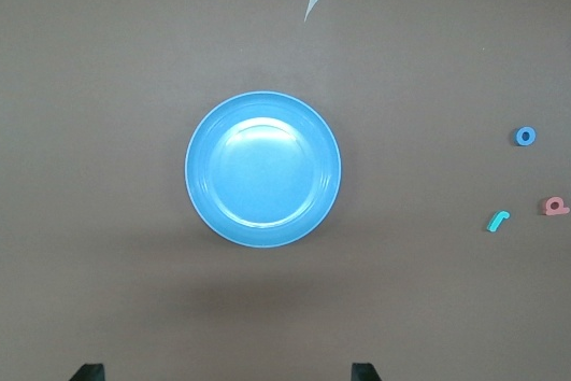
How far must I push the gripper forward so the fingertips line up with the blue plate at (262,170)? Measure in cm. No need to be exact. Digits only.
39
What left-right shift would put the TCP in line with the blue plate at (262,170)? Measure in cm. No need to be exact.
right 2
